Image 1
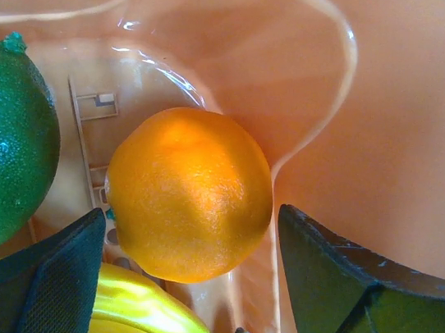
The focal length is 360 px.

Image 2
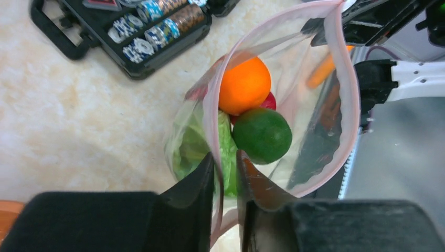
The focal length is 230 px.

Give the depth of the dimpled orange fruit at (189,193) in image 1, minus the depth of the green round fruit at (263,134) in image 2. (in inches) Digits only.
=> -3.0
